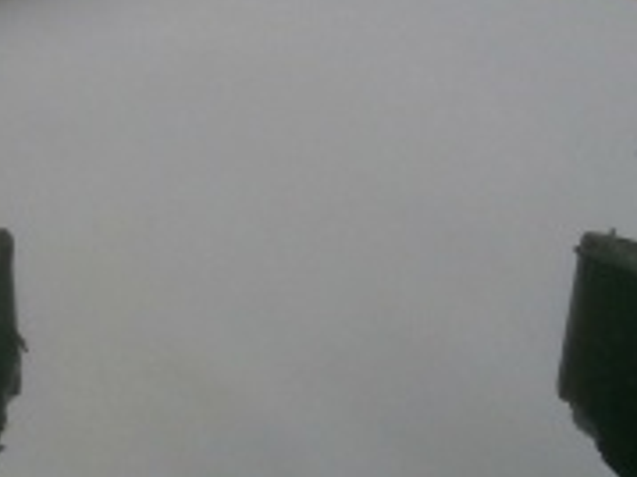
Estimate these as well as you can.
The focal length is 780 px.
The distance between the lens and point (475, 322) is 0.246 m.
From the lens, point (378, 361) is about 0.232 m away.
From the viewpoint of this photo, point (446, 44) is 0.365 m away.
Along the camera's viewing axis, point (485, 23) is 0.383 m out.
